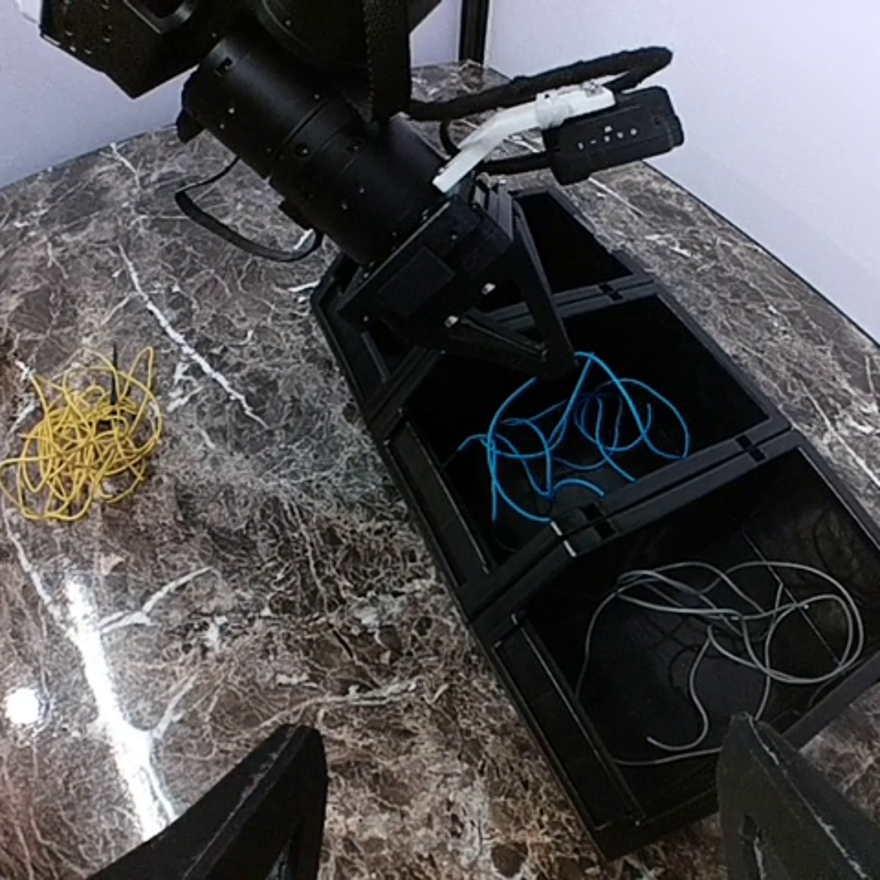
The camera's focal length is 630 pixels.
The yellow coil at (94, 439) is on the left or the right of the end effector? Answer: Left!
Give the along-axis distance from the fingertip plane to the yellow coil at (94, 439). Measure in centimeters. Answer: It's 23.9 cm.
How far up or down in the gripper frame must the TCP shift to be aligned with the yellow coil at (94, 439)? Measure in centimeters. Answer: The gripper should go 5.5 cm down.
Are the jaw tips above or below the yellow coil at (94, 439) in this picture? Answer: In the picture, the jaw tips are below the yellow coil at (94, 439).
